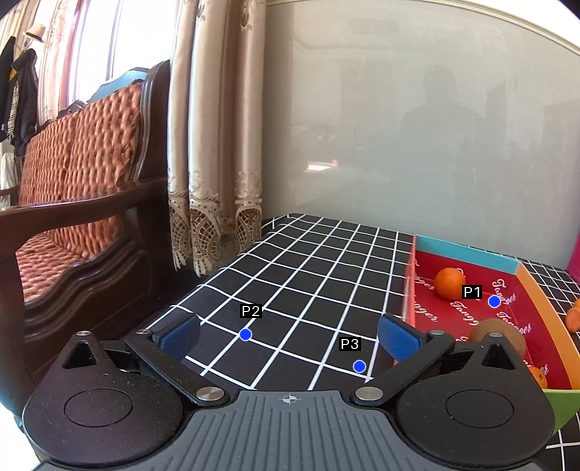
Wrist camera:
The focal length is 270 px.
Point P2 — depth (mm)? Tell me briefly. Approximately 232 mm.
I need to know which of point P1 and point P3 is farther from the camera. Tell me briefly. It's point P1.
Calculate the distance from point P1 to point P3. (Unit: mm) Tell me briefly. About 233 mm.
